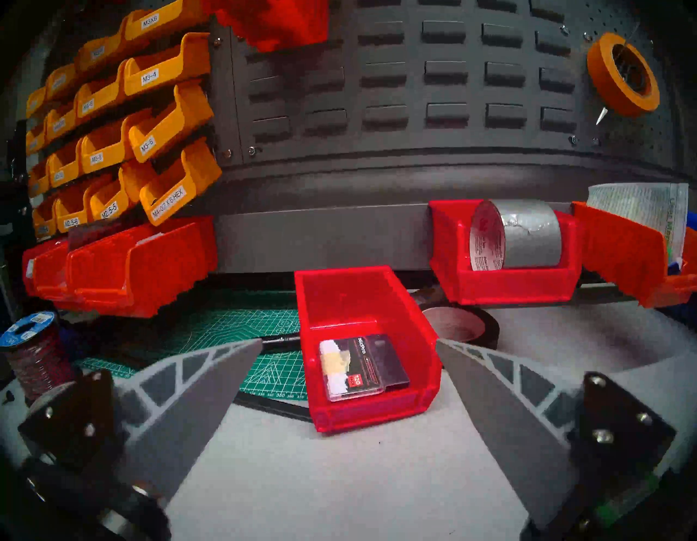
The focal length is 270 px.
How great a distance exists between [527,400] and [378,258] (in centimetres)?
27.6

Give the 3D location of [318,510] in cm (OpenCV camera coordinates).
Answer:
(-1.9, 15.5, 15.0)

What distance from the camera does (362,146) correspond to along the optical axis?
317mm

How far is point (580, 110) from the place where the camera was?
26.6 centimetres

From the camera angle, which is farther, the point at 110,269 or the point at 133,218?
the point at 133,218

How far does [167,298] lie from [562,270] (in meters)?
0.369

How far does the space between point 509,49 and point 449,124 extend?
122 millimetres

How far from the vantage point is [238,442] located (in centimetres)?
20.1

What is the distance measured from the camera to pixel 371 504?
0.499ft

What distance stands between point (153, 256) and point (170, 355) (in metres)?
0.148

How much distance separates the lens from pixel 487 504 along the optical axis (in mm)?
140

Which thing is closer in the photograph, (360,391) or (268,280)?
(360,391)

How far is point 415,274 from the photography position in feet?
1.389

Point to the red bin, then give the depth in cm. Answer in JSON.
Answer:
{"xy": [362, 301], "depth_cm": 30.3}

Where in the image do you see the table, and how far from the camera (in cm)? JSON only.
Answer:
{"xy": [339, 471], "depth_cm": 17.6}

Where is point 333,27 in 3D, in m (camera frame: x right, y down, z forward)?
(-0.017, -0.287, 0.268)

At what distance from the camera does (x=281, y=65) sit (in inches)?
11.38

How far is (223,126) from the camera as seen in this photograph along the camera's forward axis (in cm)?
32.2

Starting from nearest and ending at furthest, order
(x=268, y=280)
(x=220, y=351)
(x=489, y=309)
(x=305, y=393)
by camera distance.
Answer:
(x=220, y=351)
(x=305, y=393)
(x=489, y=309)
(x=268, y=280)

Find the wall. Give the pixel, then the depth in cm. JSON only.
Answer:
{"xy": [415, 94], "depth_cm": 28.9}
